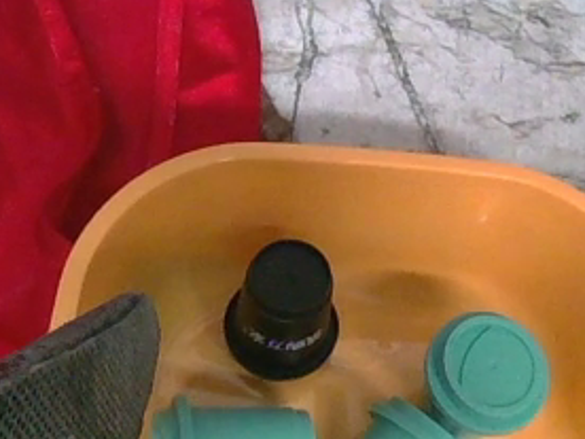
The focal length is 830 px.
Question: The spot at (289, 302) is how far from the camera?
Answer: 236mm

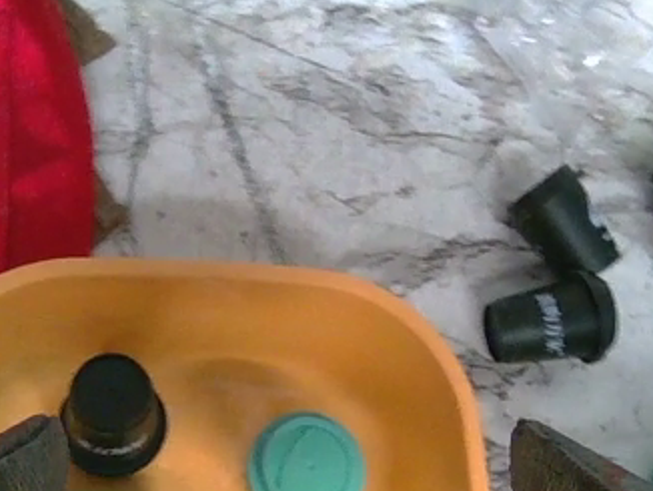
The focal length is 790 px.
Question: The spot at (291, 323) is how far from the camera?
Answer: 256mm

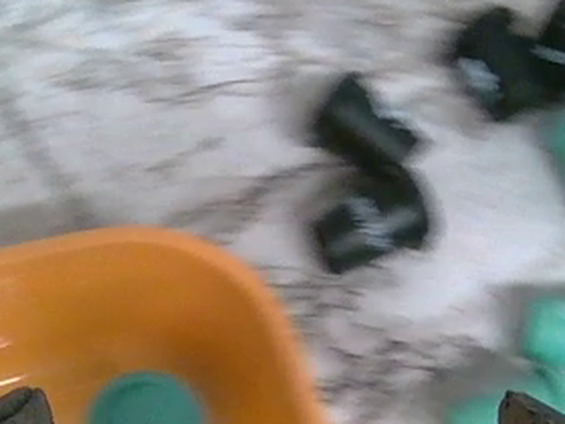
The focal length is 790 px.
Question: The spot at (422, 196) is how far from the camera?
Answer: 295mm

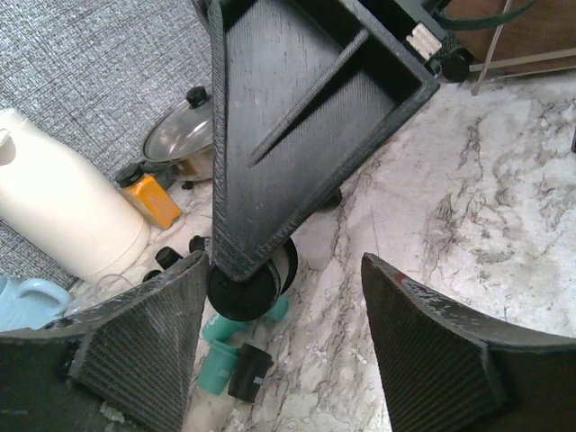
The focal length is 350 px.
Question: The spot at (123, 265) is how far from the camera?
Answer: 525mm

